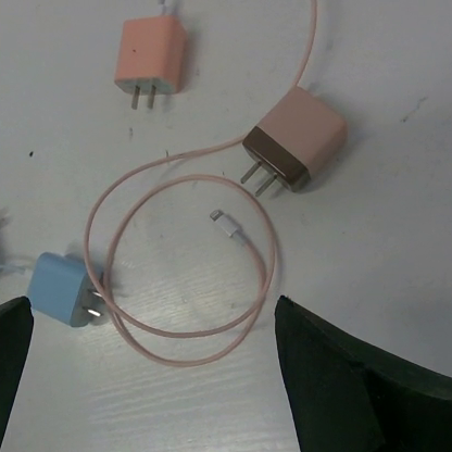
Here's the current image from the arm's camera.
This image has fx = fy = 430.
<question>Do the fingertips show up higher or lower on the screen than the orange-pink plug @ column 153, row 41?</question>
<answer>lower</answer>
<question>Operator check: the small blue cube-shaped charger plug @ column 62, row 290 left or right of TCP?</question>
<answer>left</answer>
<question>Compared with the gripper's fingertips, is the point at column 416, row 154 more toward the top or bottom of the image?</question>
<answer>top</answer>
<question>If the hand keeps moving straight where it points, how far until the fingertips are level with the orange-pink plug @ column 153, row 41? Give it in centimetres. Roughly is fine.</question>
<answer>21</answer>
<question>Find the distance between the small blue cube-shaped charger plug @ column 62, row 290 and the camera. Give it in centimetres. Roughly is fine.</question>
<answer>29</answer>
